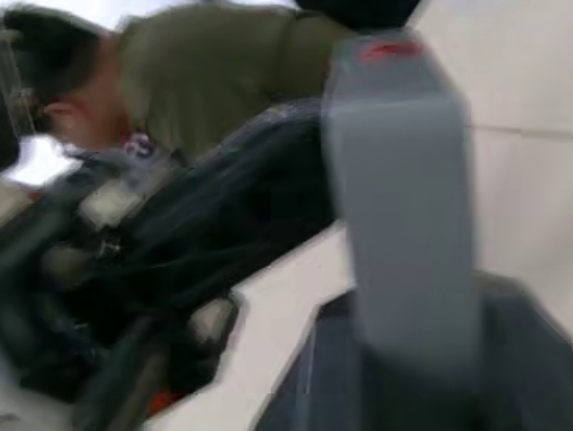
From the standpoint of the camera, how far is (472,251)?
6.7cm

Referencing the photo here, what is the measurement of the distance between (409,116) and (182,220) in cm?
8.5

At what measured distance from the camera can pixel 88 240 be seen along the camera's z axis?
147 millimetres

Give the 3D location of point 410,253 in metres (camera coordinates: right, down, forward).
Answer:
(0.014, 0.004, 0.068)

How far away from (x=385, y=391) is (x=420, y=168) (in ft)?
0.09

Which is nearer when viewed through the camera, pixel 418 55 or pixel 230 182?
pixel 418 55

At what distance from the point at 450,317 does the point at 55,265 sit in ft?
0.35

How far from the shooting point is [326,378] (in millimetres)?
70

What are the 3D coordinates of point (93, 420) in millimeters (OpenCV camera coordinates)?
(-44, 47, 142)

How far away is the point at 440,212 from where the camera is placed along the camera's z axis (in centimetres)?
6.7

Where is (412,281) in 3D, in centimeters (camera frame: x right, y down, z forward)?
(1.4, 0.8, 6.9)

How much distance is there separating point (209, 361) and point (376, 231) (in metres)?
0.10

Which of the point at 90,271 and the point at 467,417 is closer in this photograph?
the point at 467,417

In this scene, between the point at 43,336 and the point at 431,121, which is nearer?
the point at 431,121

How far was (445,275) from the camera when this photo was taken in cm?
6.8

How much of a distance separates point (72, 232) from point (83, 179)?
0.046ft

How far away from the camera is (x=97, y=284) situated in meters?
0.15

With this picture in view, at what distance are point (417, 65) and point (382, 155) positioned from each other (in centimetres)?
2.2

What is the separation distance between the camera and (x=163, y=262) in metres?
0.14

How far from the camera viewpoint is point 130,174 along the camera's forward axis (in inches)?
7.22

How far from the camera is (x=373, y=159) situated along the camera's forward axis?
0.220 feet
